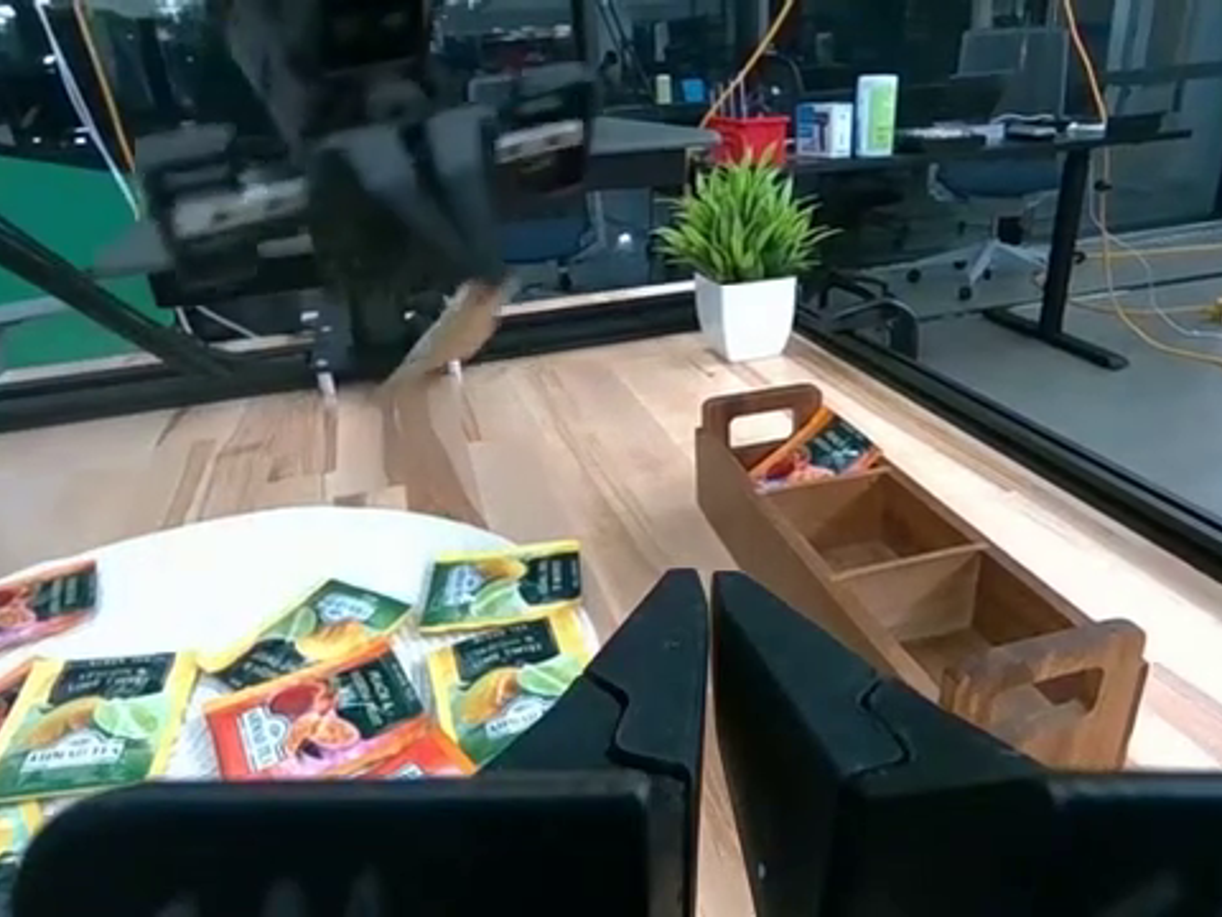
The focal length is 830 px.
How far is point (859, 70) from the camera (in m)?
2.862
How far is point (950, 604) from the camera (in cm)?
33.7
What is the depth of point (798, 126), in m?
2.597
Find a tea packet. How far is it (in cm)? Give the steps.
Pixel: (490, 587)
Edge pixels: (423, 595), (579, 577)
Size in pixels = √((579 - 423)² + (595 - 577)²) = 157 px
Actual size ≈ 7.5 cm
Distance = focal length · actual size / size in pixels = 830 · 7.5 / 157 = 39.6 cm
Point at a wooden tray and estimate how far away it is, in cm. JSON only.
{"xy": [854, 543], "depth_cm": 41.0}
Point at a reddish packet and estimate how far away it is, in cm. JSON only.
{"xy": [26, 610], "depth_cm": 40.4}
